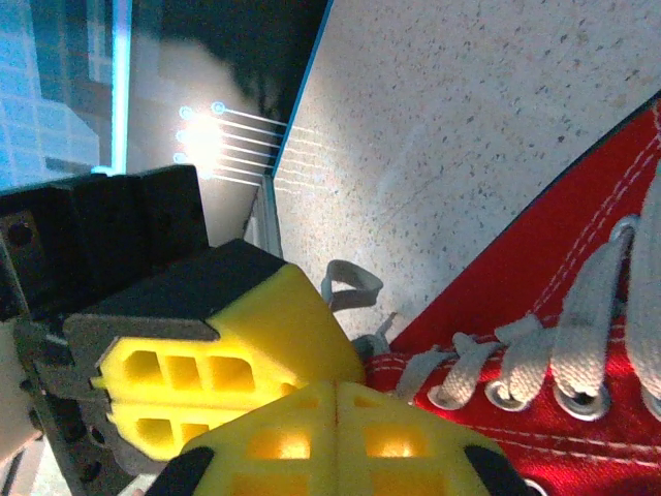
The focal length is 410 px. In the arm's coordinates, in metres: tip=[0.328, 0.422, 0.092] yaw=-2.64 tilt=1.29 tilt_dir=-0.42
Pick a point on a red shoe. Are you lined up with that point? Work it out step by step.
Red shoe: at (561, 386)
Where the gripper would land if it went straight down: (573, 406)
Gap right in the picture ≈ 0.033 m (measured parallel to the ground, though from here the point appears left of the landing spot)
Gap up in the picture ≈ 0.001 m
Picture right, in the arm's axes = (cos(yaw), sin(yaw)) = (cos(-2.64), sin(-2.64)) = (-0.877, -0.481)
Picture up, in the arm's axes = (-sin(yaw), cos(yaw)) = (0.481, -0.877)
Move = gap right · picture right + gap up · picture up = 0.033 · (-0.877, -0.481) + 0.001 · (0.481, -0.877) = (-0.028, -0.017) m
Target = tip + move = (0.328, 0.422) + (-0.028, -0.017) = (0.300, 0.405) m
Distance to move = √((-0.028)² + (-0.017)²) = 0.033 m
Lined up (within 0.02 m)? 0.033 ≥ 0.02, so no
